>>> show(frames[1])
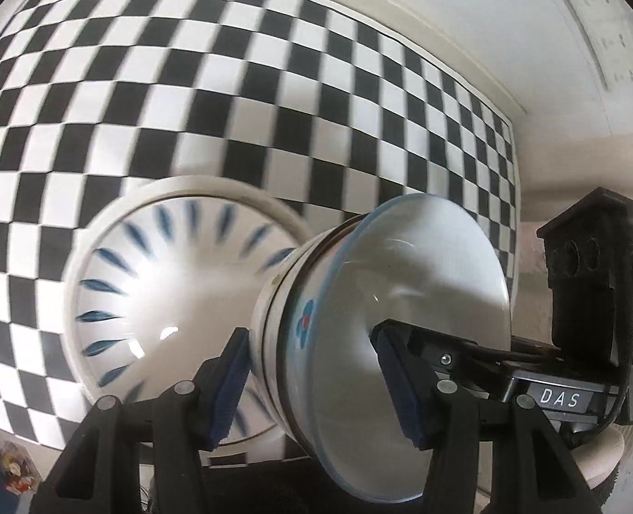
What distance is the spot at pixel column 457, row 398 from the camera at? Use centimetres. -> 6.7 centimetres.
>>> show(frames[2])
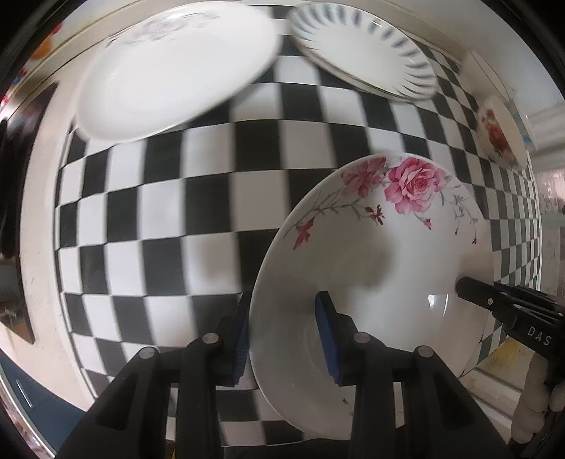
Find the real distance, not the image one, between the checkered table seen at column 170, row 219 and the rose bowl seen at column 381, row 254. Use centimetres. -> 16.6 centimetres.
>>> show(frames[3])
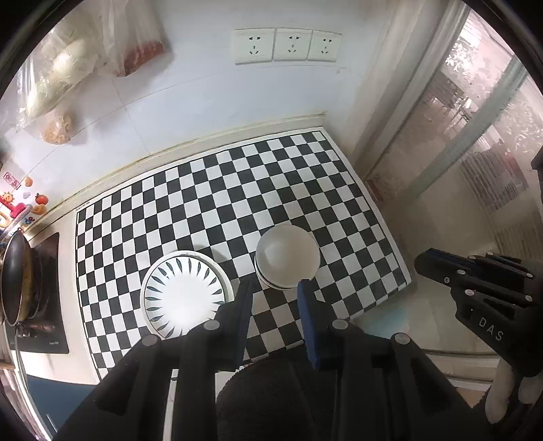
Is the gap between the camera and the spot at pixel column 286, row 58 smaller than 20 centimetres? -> No.
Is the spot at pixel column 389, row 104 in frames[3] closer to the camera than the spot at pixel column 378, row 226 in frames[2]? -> No.
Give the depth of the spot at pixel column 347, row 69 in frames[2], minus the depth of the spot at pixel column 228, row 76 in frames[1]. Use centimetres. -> -4.7 centimetres.
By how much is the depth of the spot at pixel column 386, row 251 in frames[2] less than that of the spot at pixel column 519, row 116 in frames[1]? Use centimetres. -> 23.5 centimetres.
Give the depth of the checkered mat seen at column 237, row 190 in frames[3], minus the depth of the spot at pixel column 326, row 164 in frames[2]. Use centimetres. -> 32.5 centimetres.
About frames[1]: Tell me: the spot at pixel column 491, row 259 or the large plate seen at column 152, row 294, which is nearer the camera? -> The spot at pixel column 491, row 259.
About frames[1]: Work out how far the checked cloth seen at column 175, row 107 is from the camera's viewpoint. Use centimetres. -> 19.4 centimetres.
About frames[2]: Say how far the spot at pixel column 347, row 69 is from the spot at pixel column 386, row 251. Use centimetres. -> 18.5 centimetres.
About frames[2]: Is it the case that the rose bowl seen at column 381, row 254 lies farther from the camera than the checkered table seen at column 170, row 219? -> Yes.
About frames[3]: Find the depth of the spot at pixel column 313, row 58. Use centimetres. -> 36.2 centimetres.
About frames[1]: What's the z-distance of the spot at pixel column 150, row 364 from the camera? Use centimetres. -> 17.7 centimetres.
